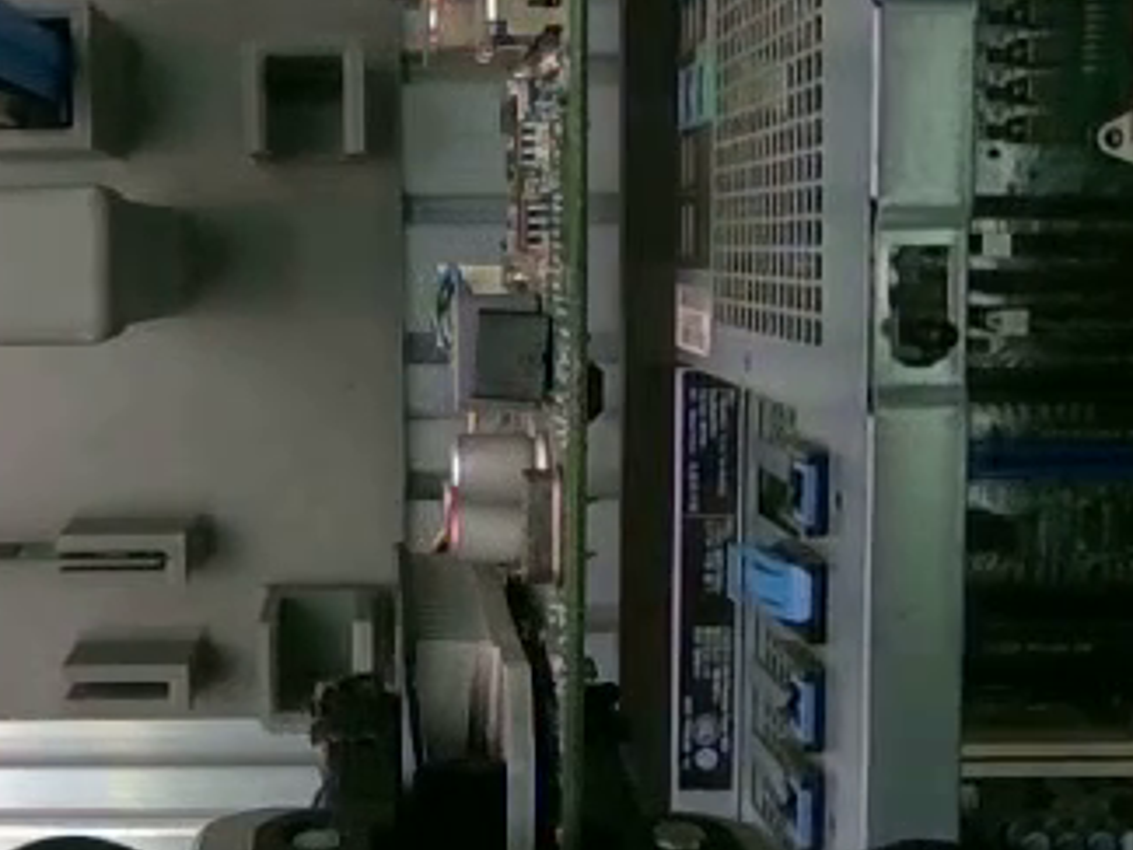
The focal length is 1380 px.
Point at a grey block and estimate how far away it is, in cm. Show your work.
Pixel: (64, 264)
Endpoints: (75, 187), (75, 341)
Span in the image = 341 − 187 = 154 px
Real span ≈ 2.8 cm
Distance from the camera = focal length × real span ÷ span in the image = 1380 × 2.8 ÷ 154 = 25.1 cm
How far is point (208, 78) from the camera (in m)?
0.388
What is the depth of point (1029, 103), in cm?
37.3
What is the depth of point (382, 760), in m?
0.128
